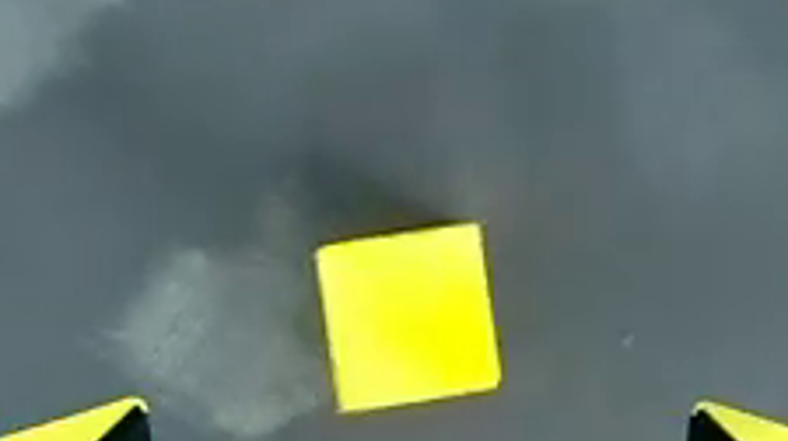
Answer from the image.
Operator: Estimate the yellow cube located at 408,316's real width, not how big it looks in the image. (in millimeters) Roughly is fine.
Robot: 31 millimeters
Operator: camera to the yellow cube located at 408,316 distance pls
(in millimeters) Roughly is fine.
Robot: 130 millimeters
